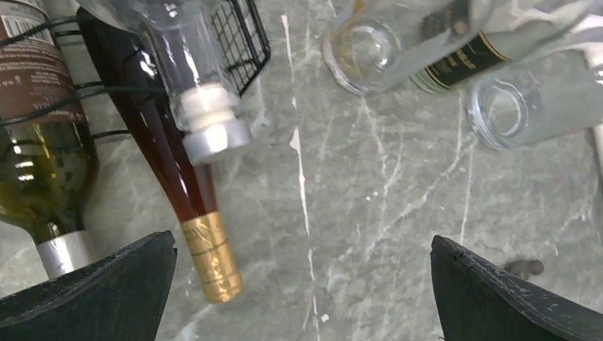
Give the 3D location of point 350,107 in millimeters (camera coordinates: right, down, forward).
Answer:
(50, -63, 449)

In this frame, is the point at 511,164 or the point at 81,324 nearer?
the point at 81,324

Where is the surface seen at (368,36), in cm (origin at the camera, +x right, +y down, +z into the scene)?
(6.0, -11.8, 39.7)

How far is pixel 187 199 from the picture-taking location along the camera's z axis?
0.31 m

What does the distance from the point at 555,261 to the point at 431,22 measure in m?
0.35

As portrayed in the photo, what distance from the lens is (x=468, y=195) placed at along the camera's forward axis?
49.2 centimetres

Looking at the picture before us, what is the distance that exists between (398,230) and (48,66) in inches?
12.85

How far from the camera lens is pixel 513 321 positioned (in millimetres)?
82

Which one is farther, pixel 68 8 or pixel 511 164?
pixel 511 164

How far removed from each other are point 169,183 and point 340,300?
0.19 metres

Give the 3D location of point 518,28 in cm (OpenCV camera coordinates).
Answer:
(18.1, -11.8, 36.7)

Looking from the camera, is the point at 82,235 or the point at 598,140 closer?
the point at 82,235

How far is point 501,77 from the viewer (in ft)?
1.64

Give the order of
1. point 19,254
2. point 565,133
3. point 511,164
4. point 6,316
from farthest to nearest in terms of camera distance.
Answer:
point 511,164
point 565,133
point 19,254
point 6,316

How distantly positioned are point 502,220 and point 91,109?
43.9cm

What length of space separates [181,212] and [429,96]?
0.31m

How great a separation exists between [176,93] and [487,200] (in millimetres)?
402

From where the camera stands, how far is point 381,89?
17.60 inches

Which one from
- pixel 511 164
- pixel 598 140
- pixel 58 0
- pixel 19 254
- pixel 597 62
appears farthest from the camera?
pixel 598 140

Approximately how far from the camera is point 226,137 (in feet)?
0.69

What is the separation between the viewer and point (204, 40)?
0.718 ft

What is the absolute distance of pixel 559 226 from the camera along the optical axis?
0.55 meters

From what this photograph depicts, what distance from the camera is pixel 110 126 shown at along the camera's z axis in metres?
0.35
